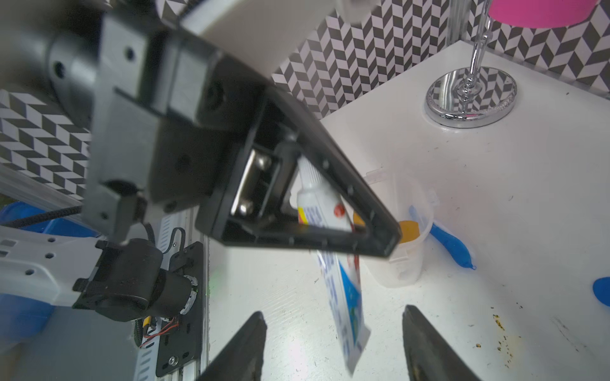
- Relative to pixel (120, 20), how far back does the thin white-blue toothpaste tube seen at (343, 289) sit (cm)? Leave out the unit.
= 5.3
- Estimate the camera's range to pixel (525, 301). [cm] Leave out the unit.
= 23.3
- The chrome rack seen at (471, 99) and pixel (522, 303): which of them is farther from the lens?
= chrome rack seen at (471, 99)
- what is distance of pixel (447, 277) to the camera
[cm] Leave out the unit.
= 26.7
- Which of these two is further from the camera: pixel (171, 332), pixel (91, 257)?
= pixel (171, 332)
